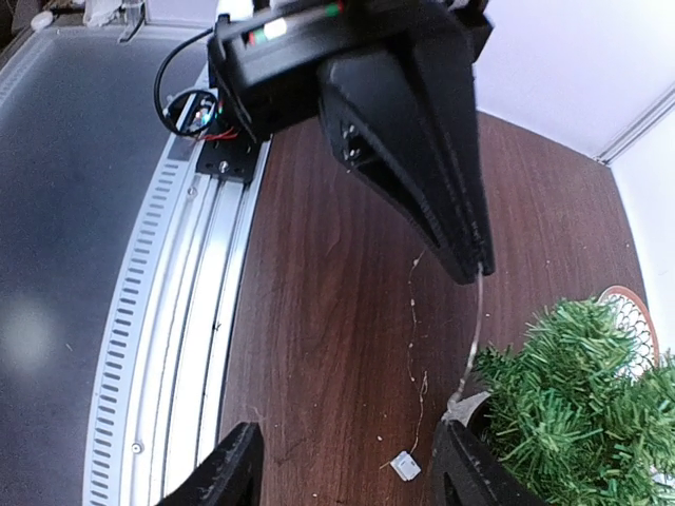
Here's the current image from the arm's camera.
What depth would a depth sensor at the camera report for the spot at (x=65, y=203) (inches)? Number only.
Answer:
13.0
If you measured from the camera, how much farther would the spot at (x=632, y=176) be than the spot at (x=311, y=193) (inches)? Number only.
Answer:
7.6
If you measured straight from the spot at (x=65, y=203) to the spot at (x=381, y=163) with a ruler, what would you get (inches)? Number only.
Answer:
15.5
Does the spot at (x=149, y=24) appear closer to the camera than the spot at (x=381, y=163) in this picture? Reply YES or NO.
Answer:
NO
